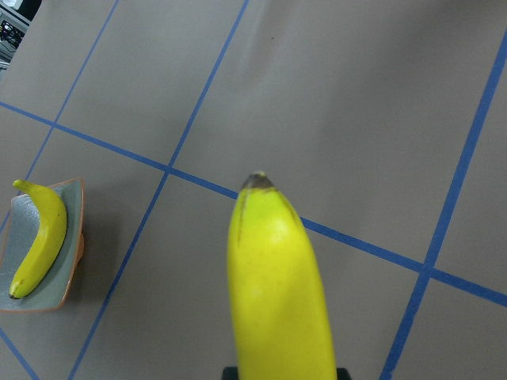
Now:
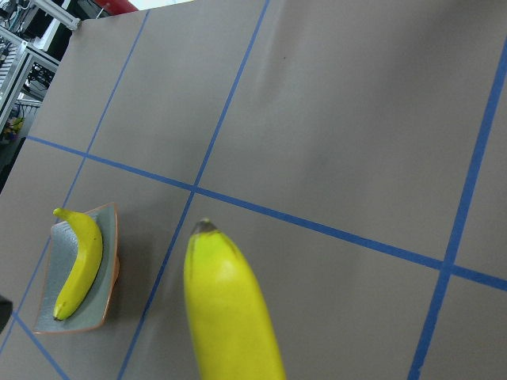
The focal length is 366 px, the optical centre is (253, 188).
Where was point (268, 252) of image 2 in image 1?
hidden
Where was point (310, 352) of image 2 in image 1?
hidden
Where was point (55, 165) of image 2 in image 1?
[20, 132]
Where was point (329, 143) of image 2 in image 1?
[314, 132]
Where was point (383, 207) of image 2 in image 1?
[365, 203]
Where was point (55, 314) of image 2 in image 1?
[12, 292]
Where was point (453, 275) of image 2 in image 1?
[432, 278]
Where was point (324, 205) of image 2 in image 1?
[304, 196]
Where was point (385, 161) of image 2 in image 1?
[371, 155]
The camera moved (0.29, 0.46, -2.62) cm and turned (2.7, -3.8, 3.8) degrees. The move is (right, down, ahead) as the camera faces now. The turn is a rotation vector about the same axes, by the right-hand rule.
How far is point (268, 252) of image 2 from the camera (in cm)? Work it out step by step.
Same point in image 1: hidden, so can't triangulate
Estimated depth ≈ 50.5 cm
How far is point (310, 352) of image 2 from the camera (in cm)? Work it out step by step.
Same point in image 1: hidden, so can't triangulate
Estimated depth ≈ 42.9 cm
